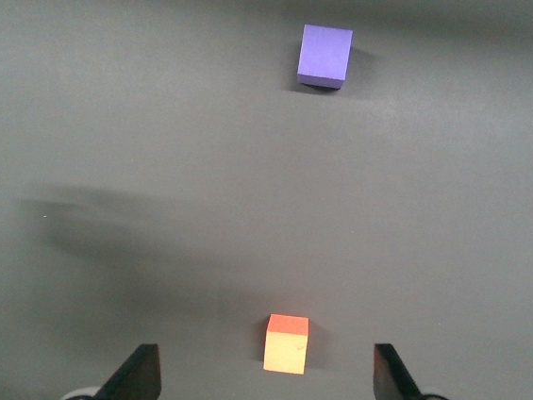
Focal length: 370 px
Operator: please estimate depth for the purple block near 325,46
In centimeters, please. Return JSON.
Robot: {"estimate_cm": 45.3}
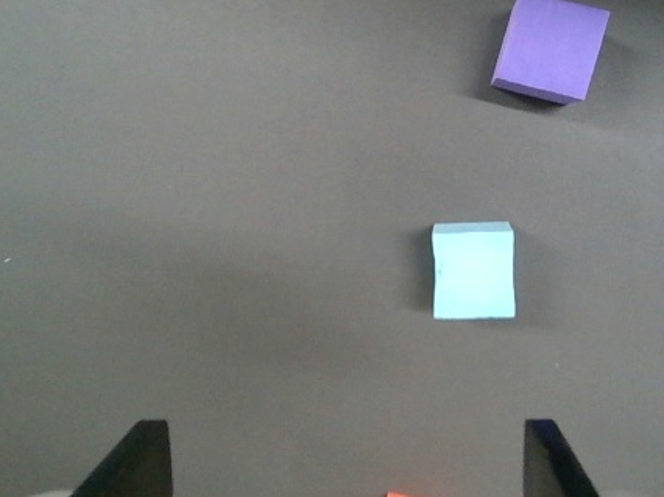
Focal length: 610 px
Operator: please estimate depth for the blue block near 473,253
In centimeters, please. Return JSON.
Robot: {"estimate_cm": 46.3}
